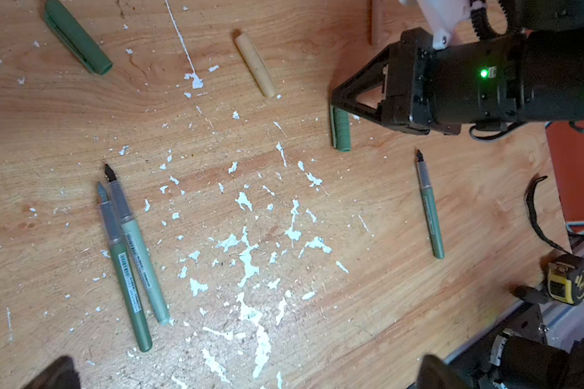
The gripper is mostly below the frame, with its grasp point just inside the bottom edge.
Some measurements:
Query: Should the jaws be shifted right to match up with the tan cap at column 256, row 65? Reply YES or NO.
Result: YES
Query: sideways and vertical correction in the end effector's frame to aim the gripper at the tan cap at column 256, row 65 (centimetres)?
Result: right by 1.3 cm; up by 3.5 cm
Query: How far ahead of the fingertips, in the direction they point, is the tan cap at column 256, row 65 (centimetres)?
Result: 26.1 cm
